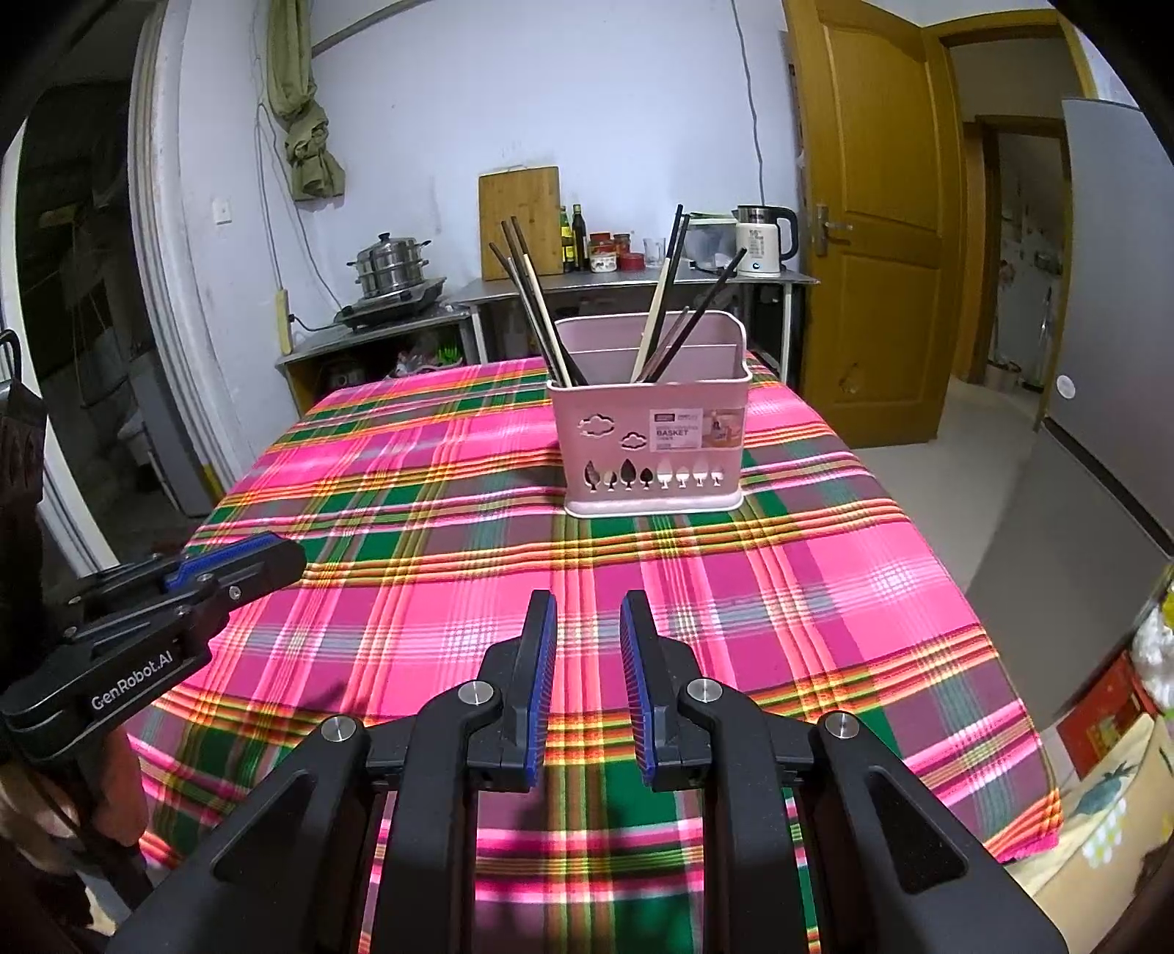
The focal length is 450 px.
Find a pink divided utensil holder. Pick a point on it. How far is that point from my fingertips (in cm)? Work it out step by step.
Where the fingertips would meet: pixel (588, 618), depth ≈ 12.9 cm
Pink divided utensil holder: pixel (642, 448), depth ≈ 33.4 cm
Forward = object depth - fingertip depth = 33.4 - 12.9 = 20.5 cm
Right of the fingertips ≈ 4.2 cm
Down from the fingertips ≈ -7.0 cm
Straight-line distance = √(forward² + right² + down²) = √(20.5² + 4.2² + (-7.0)²) = 22.1 cm
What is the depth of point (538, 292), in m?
0.31
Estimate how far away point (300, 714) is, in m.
0.23
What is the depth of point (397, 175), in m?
1.37
